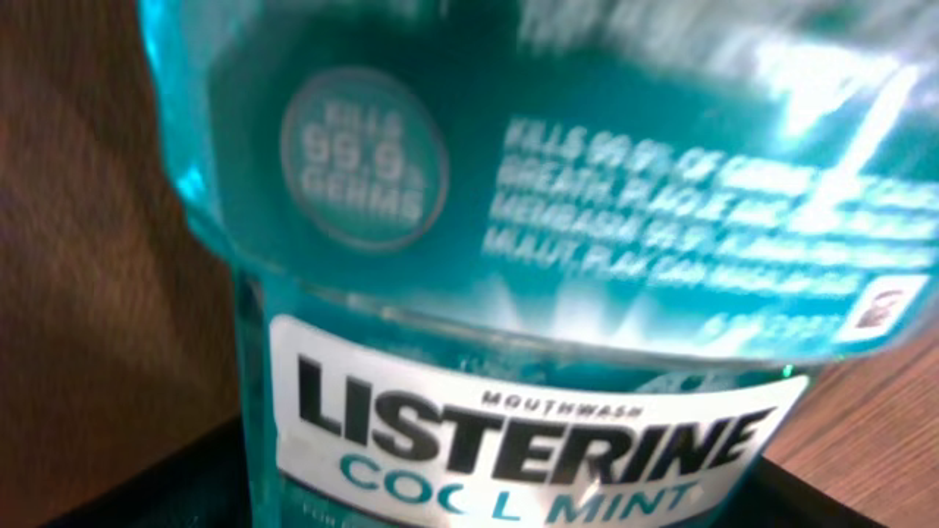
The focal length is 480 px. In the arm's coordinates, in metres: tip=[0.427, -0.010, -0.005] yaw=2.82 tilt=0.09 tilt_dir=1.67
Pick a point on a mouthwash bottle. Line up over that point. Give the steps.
Mouthwash bottle: at (480, 352)
Going straight down, the gripper lands at: (463, 419)
Offset right in the image ~ 0.001 m
Offset up in the image ~ 0.045 m
Image right, in the arm's axes = (cos(yaw), sin(yaw)) = (cos(2.82), sin(2.82)) = (-0.949, 0.316)
Image up, in the arm's axes = (-sin(yaw), cos(yaw)) = (-0.316, -0.949)
Move = offset right * image right + offset up * image up = 0.001 * (-0.949, 0.316) + 0.045 * (-0.316, -0.949) = (-0.015, -0.042) m
New position = tip + move = (0.427, -0.010) + (-0.015, -0.042) = (0.412, -0.052) m
Distance to move = sqrt((-0.015)**2 + (-0.042)**2) = 0.045 m
Lined up to begin with (within 0.02 m)? 0.045 >= 0.02, so no
